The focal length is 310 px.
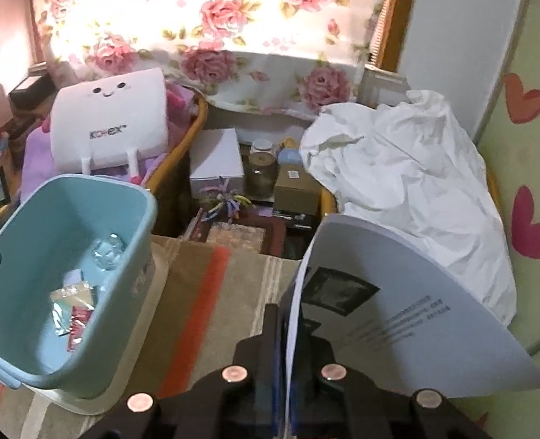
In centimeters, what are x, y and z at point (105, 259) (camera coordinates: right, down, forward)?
(-30.6, 7.2, 51.2)

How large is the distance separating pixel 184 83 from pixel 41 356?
1.026 meters

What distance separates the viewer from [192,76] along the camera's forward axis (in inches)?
41.61

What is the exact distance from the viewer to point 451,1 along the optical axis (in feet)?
2.362

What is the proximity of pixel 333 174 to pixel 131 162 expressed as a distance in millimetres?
567

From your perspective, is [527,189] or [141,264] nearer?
[141,264]

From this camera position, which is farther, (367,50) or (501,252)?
(367,50)

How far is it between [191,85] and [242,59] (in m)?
0.227

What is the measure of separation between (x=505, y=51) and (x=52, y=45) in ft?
6.066

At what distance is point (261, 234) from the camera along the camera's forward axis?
860 millimetres

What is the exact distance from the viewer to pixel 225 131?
1096 mm

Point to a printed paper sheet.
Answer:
(388, 324)

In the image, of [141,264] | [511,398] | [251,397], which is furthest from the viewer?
[511,398]

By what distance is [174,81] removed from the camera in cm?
103.9

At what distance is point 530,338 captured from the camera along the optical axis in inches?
22.75

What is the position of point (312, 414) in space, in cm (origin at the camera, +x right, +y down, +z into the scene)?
(1.0, 4.7, 6.3)

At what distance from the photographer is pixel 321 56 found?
3.097ft

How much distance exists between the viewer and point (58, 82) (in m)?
1.085
